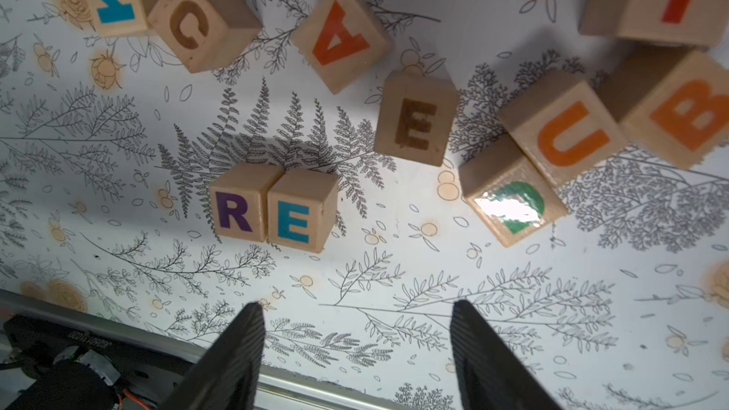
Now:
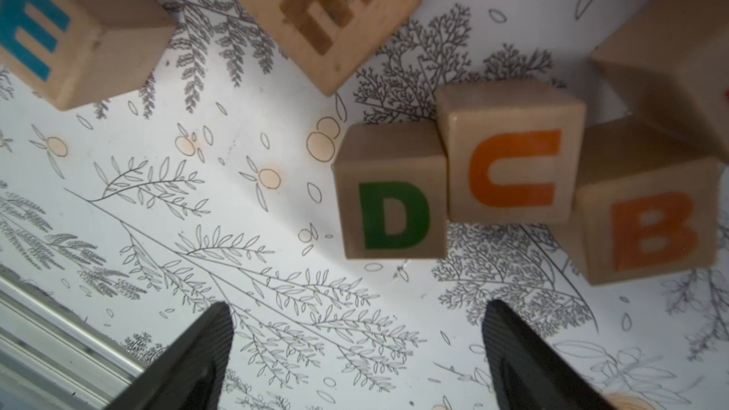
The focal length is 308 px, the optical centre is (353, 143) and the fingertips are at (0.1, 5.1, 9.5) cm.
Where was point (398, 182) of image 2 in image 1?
[507, 185]
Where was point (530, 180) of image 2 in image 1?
[584, 136]
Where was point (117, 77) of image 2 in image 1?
[328, 222]
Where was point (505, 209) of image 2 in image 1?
[583, 160]
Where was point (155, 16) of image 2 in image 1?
[330, 180]
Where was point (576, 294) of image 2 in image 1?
[713, 178]
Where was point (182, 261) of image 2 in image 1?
[404, 315]
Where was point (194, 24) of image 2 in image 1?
[345, 171]
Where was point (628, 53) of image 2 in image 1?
[596, 23]
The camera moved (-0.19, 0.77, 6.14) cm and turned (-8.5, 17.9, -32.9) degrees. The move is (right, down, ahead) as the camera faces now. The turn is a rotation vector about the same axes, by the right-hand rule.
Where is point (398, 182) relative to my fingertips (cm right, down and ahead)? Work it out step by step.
In image 1: (507, 185)
Lens distortion: small, but non-square pixels can throw off triangulation
Estimated depth ~ 8.0 cm
Right of the camera = (x - centre x) * depth / focal length = (398 - 353) * 8.0 / 308 = 1.2 cm
Down from the camera = (y - centre y) * depth / focal length = (182 - 143) * 8.0 / 308 = 1.0 cm
From the fingertips = (right, down, depth) - fingertips = (1.2, 1.0, 8.0) - (0.1, 5.1, 9.5) = (1.1, -4.1, -1.5) cm
Between the fingers? no
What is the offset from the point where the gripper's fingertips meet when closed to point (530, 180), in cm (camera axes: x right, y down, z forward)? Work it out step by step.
In image 1: (584, 136)
Lens distortion: small
Corrected for the turn = (584, 136) rotated by (8.5, -17.9, 32.9) degrees = (446, 179)
Parallax in x = 446 - 530 = -84 px
Pixels from centre = 446 - 353 = 93 px
Depth = (focal length * move right - pixels from centre * move ahead) / parallax = (308 * (-0.19) - 93 * 6.14) / (-84) = (-58.52 - 571.02) / (-84) = -629.54 / (-84) = 7.5 cm
Right of the camera = (x - centre x) * depth / focal length = (530 - 353) * 7.5 / 308 = 4.3 cm
Down from the camera = (y - centre y) * depth / focal length = (180 - 143) * 7.5 / 308 = 0.9 cm
From the fingertips = (right, down, depth) - fingertips = (4.3, 0.9, 7.5) - (0.1, 5.1, 9.5) = (4.2, -4.2, -2.0) cm
Between the fingers? no
